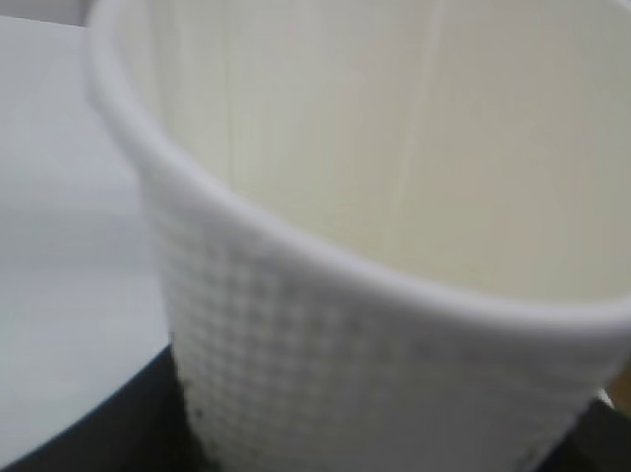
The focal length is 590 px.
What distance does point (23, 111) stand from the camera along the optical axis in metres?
0.364

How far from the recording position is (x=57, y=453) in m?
0.068

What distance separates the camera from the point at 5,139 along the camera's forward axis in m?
0.337

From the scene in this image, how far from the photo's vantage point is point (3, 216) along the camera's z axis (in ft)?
0.945

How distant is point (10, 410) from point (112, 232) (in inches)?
4.12

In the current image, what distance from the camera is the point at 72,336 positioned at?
0.795 ft

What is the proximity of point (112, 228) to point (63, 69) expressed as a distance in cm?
17.8

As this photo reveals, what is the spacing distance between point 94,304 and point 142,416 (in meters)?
0.198

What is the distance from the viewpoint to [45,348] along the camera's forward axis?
235 mm

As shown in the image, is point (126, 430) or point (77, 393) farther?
point (77, 393)

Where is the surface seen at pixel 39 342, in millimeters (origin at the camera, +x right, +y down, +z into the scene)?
(-107, 41, 237)

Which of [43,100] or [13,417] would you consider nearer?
[13,417]

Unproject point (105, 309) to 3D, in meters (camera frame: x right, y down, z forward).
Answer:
(-0.089, 0.031, 0.257)

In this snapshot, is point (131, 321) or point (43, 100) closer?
point (131, 321)

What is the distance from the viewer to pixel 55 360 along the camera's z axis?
23.2 centimetres

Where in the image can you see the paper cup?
[410, 248]

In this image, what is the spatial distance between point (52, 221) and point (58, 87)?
143mm

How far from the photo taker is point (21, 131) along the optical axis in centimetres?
34.7
